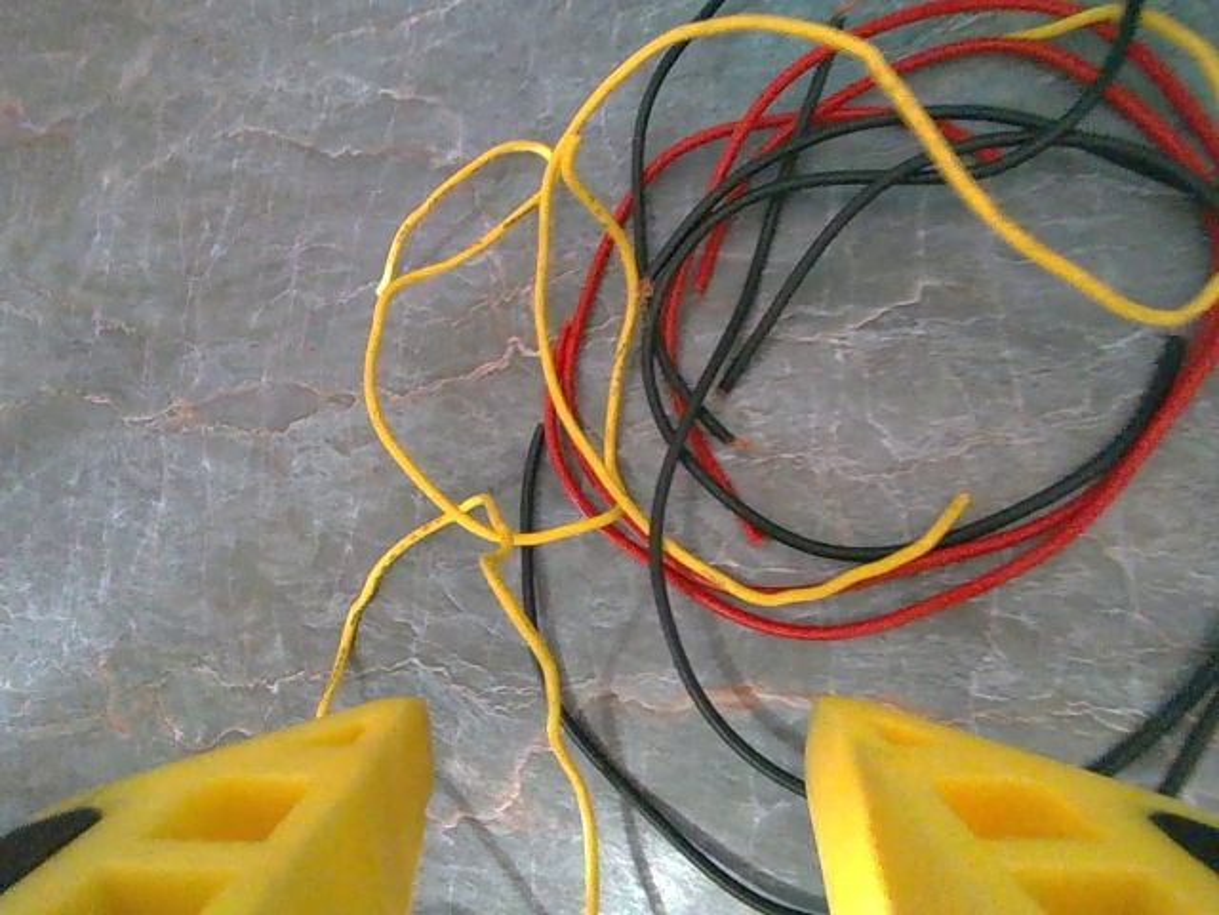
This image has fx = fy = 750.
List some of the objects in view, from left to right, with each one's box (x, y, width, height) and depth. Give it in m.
1. yellow wire: [318, 15, 901, 900], 0.203 m
2. red wire: [545, 0, 674, 640], 0.153 m
3. black wire: [630, 0, 96, 271], 0.192 m
4. black wire: [699, 11, 147, 420], 0.181 m
5. black wire: [718, 0, 429, 393], 0.152 m
6. black wire: [1086, 627, 133, 149], 0.143 m

